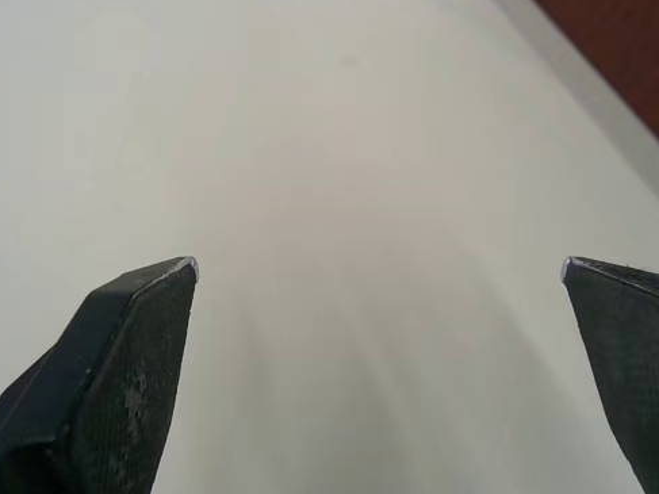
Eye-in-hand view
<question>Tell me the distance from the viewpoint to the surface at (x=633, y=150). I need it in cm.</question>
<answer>approx. 20.2 centimeters</answer>
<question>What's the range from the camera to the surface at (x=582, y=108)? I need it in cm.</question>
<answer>approx. 21.1 centimeters</answer>
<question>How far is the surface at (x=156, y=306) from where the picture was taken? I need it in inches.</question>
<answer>approx. 3.1 inches</answer>
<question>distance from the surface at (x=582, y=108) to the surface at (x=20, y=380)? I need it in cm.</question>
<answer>approx. 21.3 centimeters</answer>
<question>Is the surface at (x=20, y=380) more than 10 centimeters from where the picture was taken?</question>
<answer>no</answer>
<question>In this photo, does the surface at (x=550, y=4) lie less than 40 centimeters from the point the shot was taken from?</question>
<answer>yes</answer>
